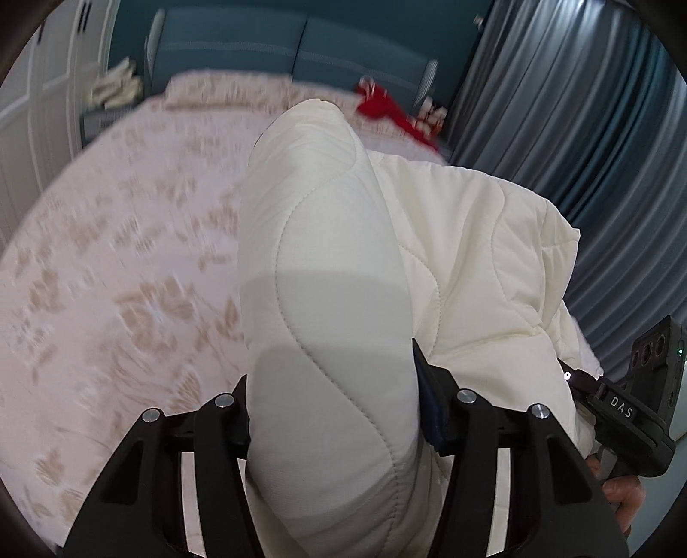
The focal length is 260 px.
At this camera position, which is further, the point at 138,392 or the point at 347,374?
the point at 138,392

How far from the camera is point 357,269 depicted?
8.0 cm

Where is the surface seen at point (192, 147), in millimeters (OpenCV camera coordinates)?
(-471, -412, 656)

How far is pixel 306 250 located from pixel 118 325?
0.38 metres

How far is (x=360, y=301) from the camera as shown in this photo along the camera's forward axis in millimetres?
76

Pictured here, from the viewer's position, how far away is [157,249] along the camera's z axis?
0.39 m

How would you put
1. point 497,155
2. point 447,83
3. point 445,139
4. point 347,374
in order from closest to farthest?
1. point 347,374
2. point 497,155
3. point 447,83
4. point 445,139

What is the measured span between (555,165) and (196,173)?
1733 mm

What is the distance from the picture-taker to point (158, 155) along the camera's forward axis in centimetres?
58.1

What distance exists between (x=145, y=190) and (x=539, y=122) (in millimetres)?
1966

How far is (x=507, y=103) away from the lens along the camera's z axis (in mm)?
1271

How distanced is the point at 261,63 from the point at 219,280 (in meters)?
1.47

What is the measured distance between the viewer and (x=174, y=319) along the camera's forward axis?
0.32 m

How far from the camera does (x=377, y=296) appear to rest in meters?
0.08

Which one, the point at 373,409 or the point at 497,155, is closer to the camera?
the point at 373,409

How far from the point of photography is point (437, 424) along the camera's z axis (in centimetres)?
6.5

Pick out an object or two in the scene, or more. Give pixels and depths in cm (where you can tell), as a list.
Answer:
- red garment (387, 107): 125.1 cm
- bed (107, 258)
- cream quilted jacket (369, 241)
- teal headboard (258, 47)

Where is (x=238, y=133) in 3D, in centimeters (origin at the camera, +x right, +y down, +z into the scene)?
(-38.0, -52.5, 79.9)
